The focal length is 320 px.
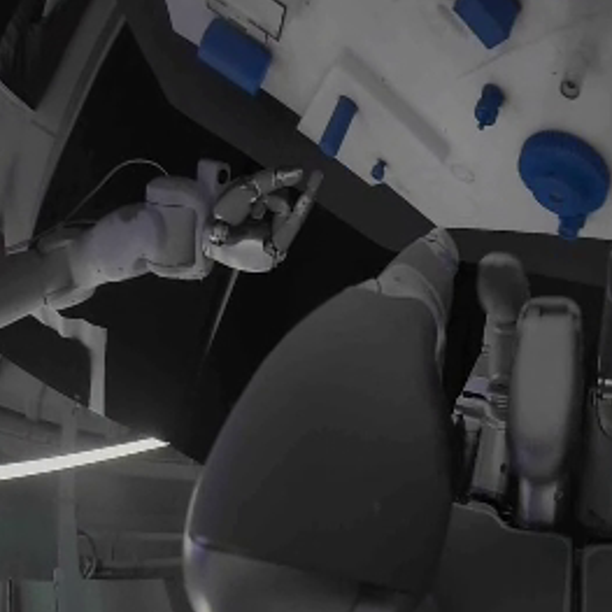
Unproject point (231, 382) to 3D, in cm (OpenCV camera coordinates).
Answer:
(-28.8, 22.7, 119.6)

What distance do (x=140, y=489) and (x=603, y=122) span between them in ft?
8.726

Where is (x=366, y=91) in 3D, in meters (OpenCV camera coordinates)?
(0.036, -0.120, 0.199)

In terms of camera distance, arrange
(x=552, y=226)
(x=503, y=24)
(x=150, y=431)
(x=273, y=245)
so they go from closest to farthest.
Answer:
(x=503, y=24) < (x=552, y=226) < (x=273, y=245) < (x=150, y=431)

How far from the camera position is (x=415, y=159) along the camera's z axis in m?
0.238

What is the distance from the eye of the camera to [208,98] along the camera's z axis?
0.463 meters

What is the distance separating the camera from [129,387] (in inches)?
46.35

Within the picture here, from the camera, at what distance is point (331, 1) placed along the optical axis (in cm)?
15.6

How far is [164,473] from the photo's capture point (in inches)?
89.31

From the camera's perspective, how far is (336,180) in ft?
1.553

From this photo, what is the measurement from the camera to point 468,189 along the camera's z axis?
0.252 metres

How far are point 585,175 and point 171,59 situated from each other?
494 mm

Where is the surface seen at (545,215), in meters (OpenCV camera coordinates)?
(0.187, -0.062, 0.197)

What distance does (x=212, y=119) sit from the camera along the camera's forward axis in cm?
55.6

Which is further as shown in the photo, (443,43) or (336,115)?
(336,115)

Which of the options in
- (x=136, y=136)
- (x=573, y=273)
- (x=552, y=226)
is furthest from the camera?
(x=136, y=136)

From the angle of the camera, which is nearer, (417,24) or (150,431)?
(417,24)

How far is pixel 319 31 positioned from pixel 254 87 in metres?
0.079

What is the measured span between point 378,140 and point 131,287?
3.639 ft

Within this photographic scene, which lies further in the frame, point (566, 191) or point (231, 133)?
point (231, 133)

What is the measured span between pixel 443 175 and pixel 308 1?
170mm

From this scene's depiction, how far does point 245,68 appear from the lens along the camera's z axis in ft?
0.777

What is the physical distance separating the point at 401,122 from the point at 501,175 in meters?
0.085
